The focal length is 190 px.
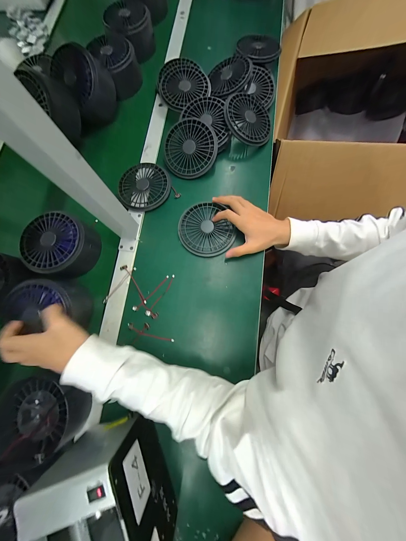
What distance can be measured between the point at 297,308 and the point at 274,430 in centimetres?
34.6

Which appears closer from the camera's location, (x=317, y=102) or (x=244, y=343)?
(x=244, y=343)

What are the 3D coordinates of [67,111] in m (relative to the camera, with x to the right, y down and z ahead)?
(-0.324, -0.378, 0.445)

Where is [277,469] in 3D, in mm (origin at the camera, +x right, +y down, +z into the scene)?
(62, 165, 155)

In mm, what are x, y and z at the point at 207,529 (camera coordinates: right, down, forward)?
(8, 467, 337)

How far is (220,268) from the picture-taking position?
432mm

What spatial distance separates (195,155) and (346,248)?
15.76 inches

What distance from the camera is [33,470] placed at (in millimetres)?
302

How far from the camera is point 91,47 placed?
50.8 centimetres

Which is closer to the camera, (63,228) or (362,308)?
(362,308)

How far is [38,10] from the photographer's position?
2.059ft

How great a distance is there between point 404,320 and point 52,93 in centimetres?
72.0

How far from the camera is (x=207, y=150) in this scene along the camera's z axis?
45.4 centimetres

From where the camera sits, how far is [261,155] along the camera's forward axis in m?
0.501

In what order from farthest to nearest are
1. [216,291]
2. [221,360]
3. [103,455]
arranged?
[216,291], [221,360], [103,455]

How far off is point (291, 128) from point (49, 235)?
110.1cm

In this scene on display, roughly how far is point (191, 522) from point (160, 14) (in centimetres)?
141.2

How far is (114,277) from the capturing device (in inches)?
17.04

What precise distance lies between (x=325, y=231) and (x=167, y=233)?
13.80 inches

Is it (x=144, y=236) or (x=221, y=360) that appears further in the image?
(x=144, y=236)

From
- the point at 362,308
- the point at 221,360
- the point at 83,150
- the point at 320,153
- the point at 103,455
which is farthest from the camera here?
the point at 83,150

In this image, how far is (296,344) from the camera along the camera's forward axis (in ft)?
1.112

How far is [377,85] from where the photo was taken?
67.7 cm
